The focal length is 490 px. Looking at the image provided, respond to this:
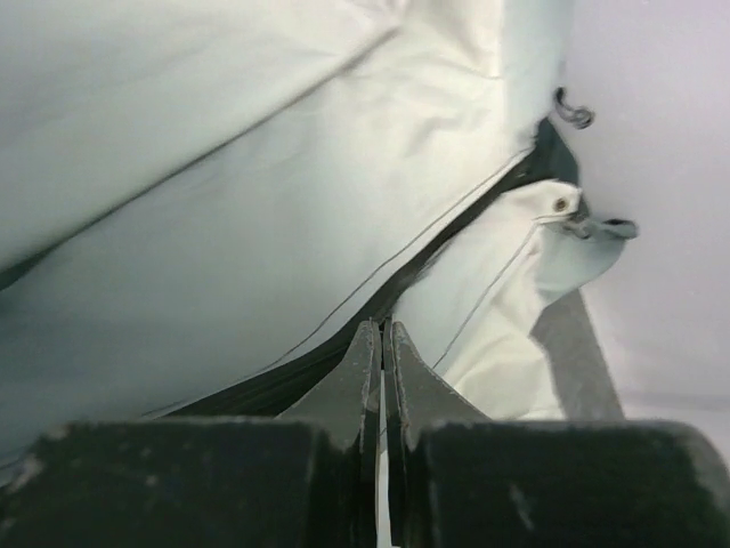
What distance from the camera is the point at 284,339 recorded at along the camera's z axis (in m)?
0.256

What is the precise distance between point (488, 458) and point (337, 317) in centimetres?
24.7

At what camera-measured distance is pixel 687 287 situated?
0.448 m

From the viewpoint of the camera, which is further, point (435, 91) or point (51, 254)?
point (435, 91)

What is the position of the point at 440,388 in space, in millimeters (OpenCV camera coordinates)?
(14, 21, 92)

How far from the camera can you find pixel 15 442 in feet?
0.587

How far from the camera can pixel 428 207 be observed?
32.8 centimetres

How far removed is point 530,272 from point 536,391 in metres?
0.097

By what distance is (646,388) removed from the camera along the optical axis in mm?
527

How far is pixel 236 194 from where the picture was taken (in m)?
0.256

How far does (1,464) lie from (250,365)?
0.098m

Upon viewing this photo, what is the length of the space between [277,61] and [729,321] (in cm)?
44.7

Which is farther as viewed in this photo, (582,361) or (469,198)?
(582,361)

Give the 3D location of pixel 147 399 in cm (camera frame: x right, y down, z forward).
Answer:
(-8.9, 5.2, 20.8)

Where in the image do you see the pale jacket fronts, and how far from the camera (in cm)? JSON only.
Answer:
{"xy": [252, 228], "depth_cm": 25.7}

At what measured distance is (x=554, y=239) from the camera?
0.395 metres

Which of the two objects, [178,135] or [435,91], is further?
[435,91]

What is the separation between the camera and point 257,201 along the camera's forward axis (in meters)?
0.262
